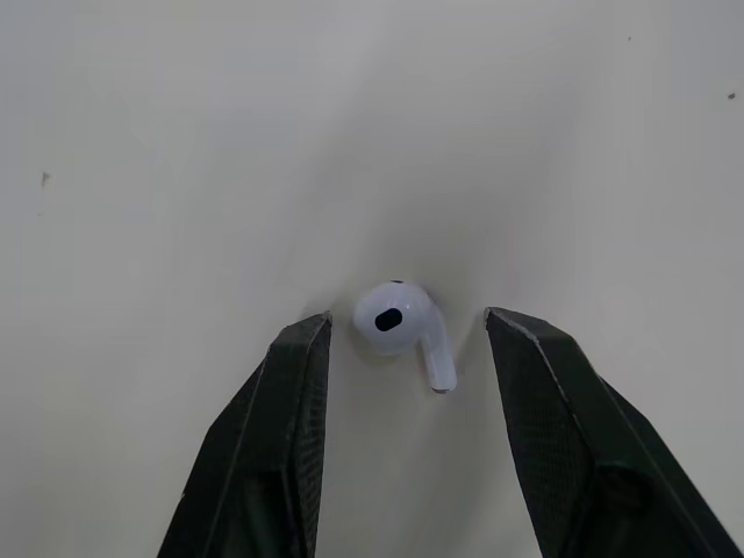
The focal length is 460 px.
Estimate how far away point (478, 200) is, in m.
0.098
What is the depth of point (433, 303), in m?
0.102
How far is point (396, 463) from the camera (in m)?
0.110
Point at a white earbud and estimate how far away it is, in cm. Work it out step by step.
Position in the image: (396, 316)
Endpoints: (373, 289), (455, 385)
Apparent span = sqrt((455 - 373)**2 + (385 - 289)**2) = 126 px
Real span ~ 3.0 cm
Distance from the camera = focal length * real span / apparent span = 460 * 3.0 / 126 = 11.0 cm
